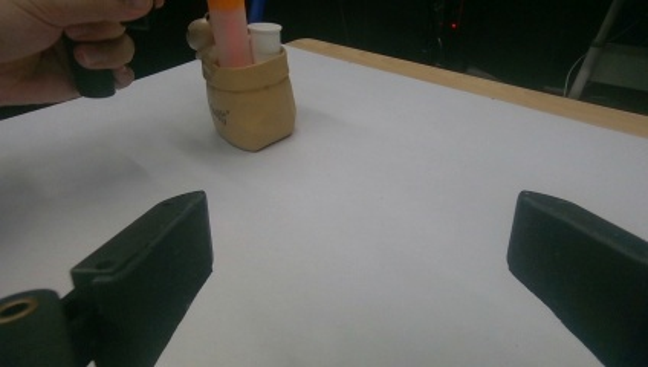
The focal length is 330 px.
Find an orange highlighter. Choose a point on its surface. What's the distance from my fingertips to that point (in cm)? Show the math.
Where the fingertips would meet: at (350, 202), depth ≈ 11.2 cm
Orange highlighter: at (228, 19), depth ≈ 24.6 cm
Forward = object depth - fingertip depth = 24.6 - 11.2 = 13.4 cm
Right of the fingertips ≈ -8.0 cm
Down from the fingertips ≈ -12.9 cm
Straight-line distance = √(forward² + right² + down²) = √(13.4² + (-8.0)² + (-12.9)²) = 20.2 cm
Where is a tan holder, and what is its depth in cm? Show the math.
Position in the image: (251, 98)
Opposite edges: (209, 105), (291, 91)
Apparent span = √((291 - 209)² + (105 - 91)²) = 83 px
Actual span ≈ 7.2 cm
Depth = focal length × actual span / apparent span = 330 × 7.2 / 83 = 28.6 cm
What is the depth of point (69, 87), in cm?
24.6
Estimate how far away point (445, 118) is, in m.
0.334
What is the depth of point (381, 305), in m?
0.179
